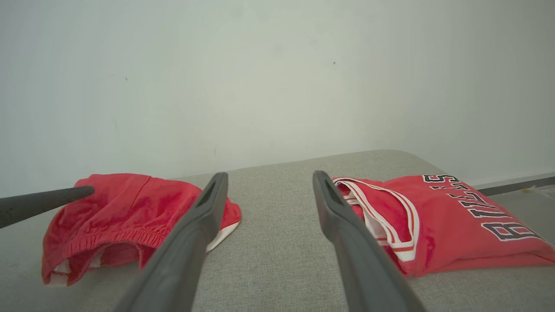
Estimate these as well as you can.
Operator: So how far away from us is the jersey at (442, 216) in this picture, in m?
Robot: 0.239
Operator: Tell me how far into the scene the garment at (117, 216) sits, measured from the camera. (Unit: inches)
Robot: 9.3
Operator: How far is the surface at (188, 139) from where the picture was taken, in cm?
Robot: 64.6
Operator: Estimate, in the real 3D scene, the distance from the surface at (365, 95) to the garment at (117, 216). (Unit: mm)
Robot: 640
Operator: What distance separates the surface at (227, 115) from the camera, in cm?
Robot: 62.0
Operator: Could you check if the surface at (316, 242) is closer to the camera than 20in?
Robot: yes
